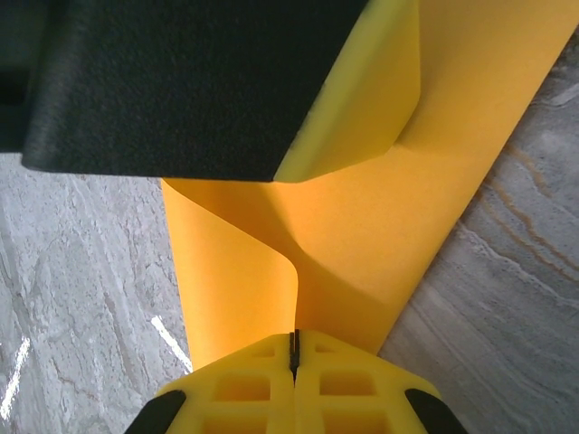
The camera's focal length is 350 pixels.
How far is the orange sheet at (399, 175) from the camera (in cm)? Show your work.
Actual size ≈ 12.0 cm
Opposite edges: (186, 324), (548, 72)
Size in the image = √((548 - 186)² + (324 - 72)²) = 441 px
Distance from the camera = focal length × actual size / size in the image = 350 × 12.0 / 441 = 9.5 cm
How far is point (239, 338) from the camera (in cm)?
10.8
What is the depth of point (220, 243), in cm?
10.9
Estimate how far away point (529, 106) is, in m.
0.076
